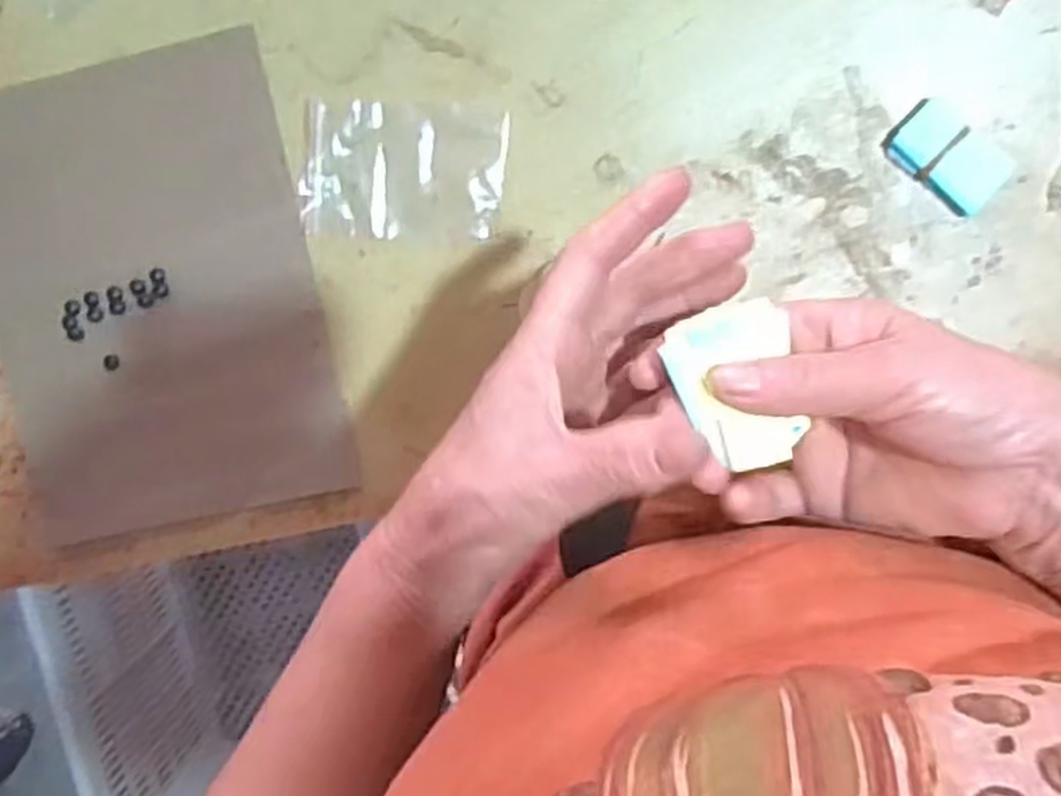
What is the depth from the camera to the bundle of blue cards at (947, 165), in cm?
50.5
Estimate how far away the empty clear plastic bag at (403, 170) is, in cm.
54.5
